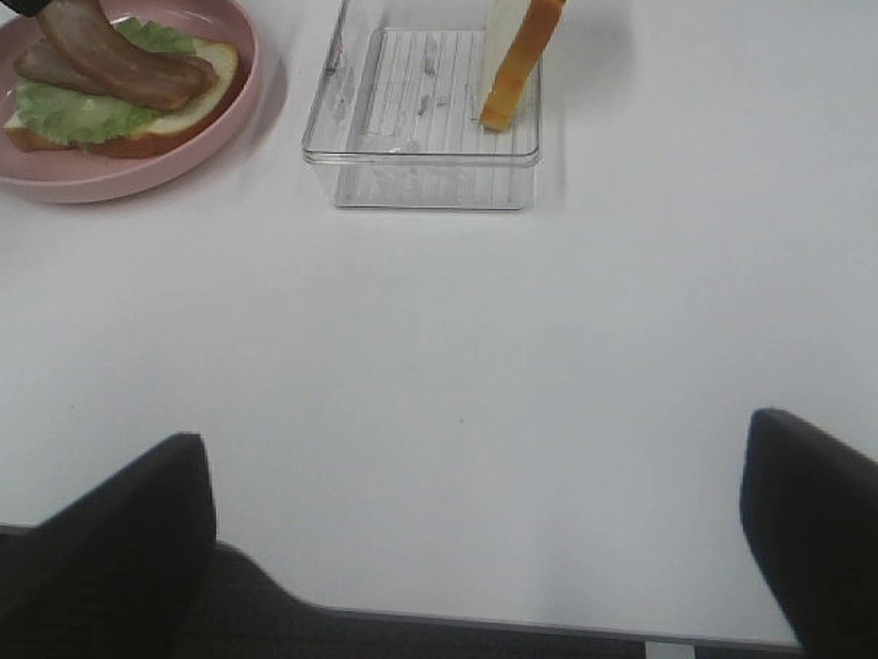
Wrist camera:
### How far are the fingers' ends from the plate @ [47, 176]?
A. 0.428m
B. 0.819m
A

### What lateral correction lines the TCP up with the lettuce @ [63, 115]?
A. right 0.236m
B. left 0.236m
B

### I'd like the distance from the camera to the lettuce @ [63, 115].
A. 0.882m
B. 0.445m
B

